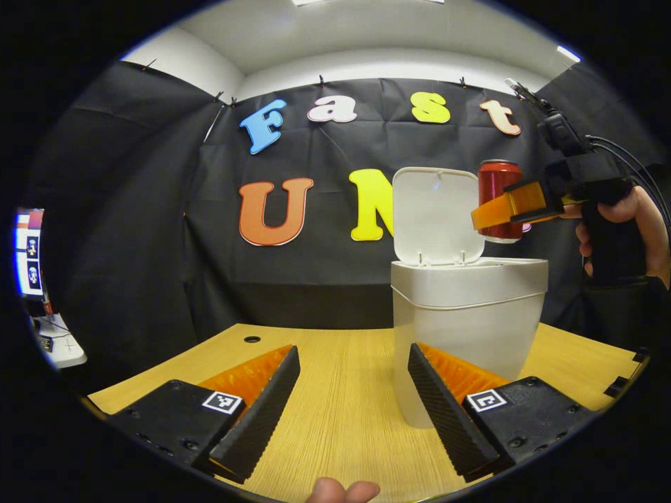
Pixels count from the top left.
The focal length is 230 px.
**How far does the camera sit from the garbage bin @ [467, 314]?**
around 169 mm

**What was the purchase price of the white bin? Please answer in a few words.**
Cannot be determined from the photo.

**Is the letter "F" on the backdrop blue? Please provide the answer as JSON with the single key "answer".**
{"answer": "yes"}

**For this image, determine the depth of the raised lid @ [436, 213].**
around 344 mm

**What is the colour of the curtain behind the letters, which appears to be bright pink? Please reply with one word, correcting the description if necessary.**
Black

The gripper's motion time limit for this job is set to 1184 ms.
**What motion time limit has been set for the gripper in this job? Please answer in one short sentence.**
The gripper's motion time limit is 1184 ms.

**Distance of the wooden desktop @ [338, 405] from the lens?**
around 280 mm

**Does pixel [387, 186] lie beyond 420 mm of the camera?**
yes

